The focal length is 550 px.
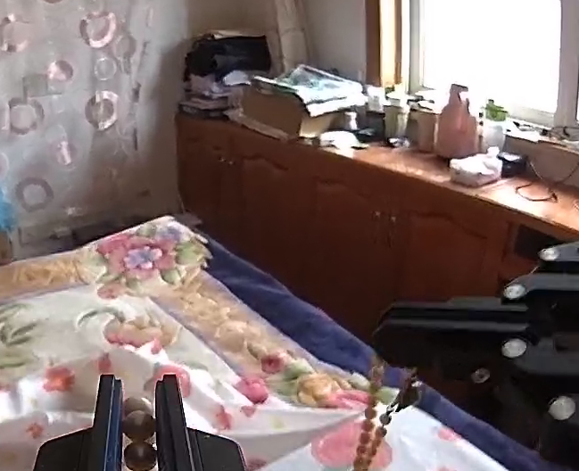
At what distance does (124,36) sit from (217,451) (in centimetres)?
218.5

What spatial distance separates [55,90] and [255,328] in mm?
1316

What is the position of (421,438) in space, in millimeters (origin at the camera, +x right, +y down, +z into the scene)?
(143, 199, 521)

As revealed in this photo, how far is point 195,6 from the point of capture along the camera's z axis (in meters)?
2.235

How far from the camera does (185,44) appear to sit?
2.249 metres

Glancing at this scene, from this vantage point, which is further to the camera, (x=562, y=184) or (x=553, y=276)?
(x=562, y=184)

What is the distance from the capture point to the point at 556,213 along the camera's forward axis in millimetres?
1300

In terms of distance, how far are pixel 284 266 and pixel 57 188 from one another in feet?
3.070

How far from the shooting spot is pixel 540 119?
173.4 cm

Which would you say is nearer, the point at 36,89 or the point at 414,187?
the point at 414,187

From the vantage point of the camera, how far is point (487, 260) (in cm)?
141.6

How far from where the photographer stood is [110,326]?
1149mm

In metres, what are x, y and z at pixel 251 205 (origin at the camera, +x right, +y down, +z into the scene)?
(-0.146, -0.114, 2.110)

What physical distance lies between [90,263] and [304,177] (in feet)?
2.635

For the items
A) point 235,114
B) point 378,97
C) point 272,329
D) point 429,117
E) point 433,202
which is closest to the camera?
point 272,329

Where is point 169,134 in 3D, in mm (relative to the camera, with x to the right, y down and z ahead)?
(-514, -444, 2327)

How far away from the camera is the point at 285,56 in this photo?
2.153m

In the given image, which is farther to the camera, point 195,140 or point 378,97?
point 195,140

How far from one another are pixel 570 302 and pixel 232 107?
2.086 m

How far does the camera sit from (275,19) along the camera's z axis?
6.974ft

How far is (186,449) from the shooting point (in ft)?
0.291

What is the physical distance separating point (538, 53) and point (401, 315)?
6.102 feet

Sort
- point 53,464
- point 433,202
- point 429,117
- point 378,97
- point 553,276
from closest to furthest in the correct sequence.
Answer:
1. point 53,464
2. point 553,276
3. point 433,202
4. point 429,117
5. point 378,97
